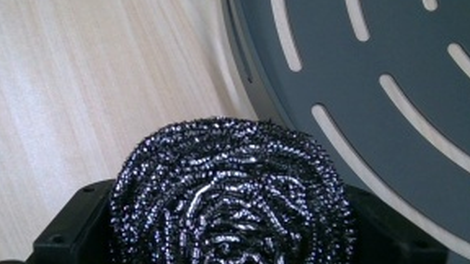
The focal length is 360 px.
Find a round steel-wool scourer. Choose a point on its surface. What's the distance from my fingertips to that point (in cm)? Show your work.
Where the fingertips would meet: at (213, 198), depth ≈ 11.2 cm
Round steel-wool scourer: at (232, 245), depth ≈ 6.3 cm
Ahead = object depth - fingertip depth = 6.3 - 11.2 = -4.9 cm
Right of the fingertips ≈ 0.0 cm
Down from the fingertips ≈ 0.6 cm
Straight-line distance = √(ahead² + right² + down²) = √((-4.9)² + 0.0² + 0.6²) = 4.9 cm
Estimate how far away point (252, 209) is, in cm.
6.3
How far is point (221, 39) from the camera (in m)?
0.197
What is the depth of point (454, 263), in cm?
18.4
